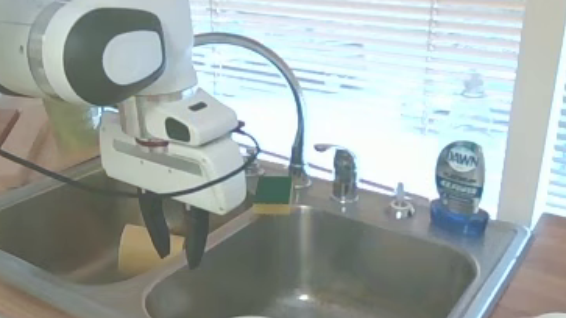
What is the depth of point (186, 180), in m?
0.654
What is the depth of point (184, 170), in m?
0.650
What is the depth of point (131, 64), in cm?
54.1
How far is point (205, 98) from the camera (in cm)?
65.0
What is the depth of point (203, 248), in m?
0.721
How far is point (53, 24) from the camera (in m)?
0.520
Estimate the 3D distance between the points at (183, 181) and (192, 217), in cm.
4.7
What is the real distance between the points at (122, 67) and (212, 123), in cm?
11.3
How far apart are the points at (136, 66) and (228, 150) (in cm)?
13.2
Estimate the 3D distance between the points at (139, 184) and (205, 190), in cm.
11.0
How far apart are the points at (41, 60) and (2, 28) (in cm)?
6.1
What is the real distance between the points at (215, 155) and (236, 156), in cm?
2.7
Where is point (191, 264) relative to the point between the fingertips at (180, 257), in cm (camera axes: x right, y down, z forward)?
1.7, 0.4, -2.9
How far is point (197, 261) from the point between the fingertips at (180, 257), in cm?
3.6
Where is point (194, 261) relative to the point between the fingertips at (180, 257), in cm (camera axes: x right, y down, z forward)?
2.1, 0.0, -3.2
